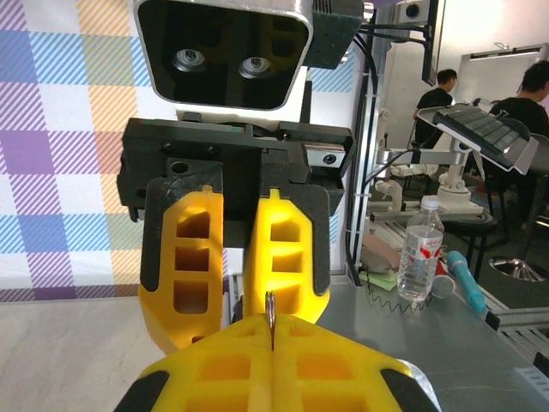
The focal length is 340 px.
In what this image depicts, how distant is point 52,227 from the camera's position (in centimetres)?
72.6

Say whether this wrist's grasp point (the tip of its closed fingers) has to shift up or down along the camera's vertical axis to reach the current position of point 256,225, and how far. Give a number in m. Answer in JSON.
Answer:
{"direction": "up", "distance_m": 0.029}

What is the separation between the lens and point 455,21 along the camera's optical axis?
4025 mm

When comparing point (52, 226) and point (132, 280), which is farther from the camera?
point (132, 280)

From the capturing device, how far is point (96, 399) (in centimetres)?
48.0

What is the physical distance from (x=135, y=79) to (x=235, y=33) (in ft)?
2.147

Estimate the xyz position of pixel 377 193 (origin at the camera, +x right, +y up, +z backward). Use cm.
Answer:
(41.1, 5.2, -127.8)

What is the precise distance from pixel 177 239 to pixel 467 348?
67.0cm

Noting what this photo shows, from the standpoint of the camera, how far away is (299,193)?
0.126 metres

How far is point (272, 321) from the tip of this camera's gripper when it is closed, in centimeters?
1.1

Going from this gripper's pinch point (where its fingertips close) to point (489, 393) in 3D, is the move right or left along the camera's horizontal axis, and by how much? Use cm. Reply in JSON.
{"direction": "right", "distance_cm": 33.5}

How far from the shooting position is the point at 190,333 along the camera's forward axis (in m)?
0.099

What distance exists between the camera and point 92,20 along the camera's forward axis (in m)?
0.610

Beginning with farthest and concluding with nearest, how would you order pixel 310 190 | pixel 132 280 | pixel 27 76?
pixel 132 280
pixel 27 76
pixel 310 190

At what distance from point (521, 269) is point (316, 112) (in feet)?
7.713

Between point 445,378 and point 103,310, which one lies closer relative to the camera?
point 445,378

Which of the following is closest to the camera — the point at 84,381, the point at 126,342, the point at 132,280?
the point at 84,381

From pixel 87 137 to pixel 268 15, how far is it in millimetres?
708

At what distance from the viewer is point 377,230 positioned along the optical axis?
1.123 m

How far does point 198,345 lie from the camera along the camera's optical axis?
2.89 inches

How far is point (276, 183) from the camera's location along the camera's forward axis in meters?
0.126

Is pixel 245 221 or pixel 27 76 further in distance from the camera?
pixel 27 76

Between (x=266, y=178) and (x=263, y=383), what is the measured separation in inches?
3.08

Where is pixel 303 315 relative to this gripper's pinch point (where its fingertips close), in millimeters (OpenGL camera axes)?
(10, 1, -15)

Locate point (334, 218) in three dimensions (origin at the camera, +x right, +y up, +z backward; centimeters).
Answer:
(15.3, -2.7, -79.9)

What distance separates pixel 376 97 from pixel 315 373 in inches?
27.87

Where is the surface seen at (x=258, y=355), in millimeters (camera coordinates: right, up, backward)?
(-2, -31, -69)
